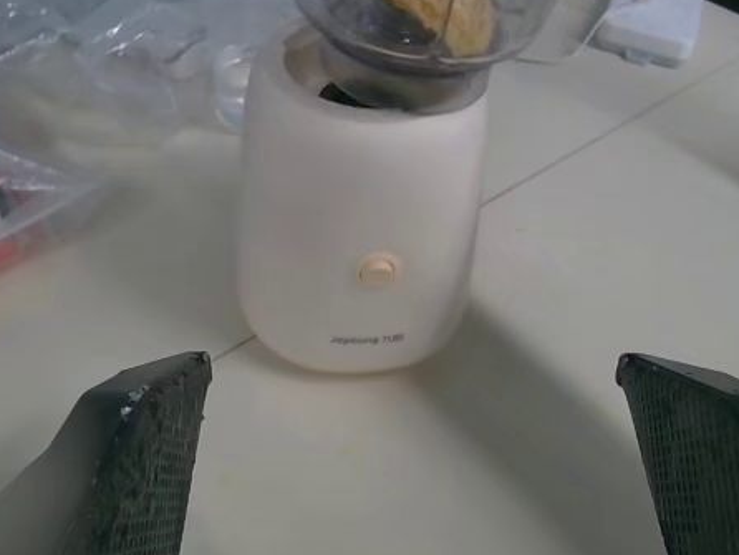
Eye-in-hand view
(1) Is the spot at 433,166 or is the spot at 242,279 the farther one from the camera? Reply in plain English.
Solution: The spot at 242,279 is deeper.
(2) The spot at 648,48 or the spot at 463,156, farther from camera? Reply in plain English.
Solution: That would be the spot at 648,48.
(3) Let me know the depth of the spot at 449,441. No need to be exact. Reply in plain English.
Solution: 13 inches from the camera.
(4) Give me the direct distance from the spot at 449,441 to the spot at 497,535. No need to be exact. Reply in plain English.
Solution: Roughly 2 inches in a straight line.
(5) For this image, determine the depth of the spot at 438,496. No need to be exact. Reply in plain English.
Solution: About 12 inches from the camera.
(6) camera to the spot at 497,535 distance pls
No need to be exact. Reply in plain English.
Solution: 12 inches or so.
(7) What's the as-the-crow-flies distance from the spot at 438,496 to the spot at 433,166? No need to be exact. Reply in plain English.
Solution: About 6 inches, straight-line.
